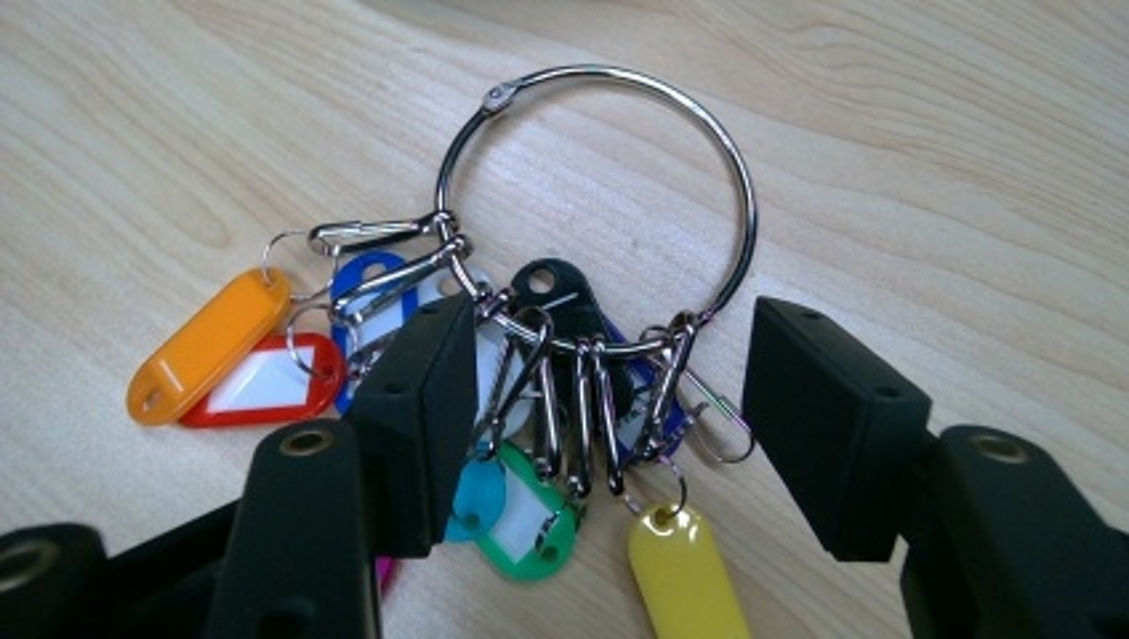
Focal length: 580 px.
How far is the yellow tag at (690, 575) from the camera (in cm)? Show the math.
True span ≈ 2.0 cm
Opposite edges: (643, 593), (723, 563)
Apparent span = √((723 - 643)² + (593 - 563)²) = 85 px
Depth = focal length × true span / apparent span = 580 × 2.0 / 85 = 13.6 cm
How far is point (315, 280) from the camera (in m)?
0.152
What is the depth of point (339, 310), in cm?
14.1
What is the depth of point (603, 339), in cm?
14.1
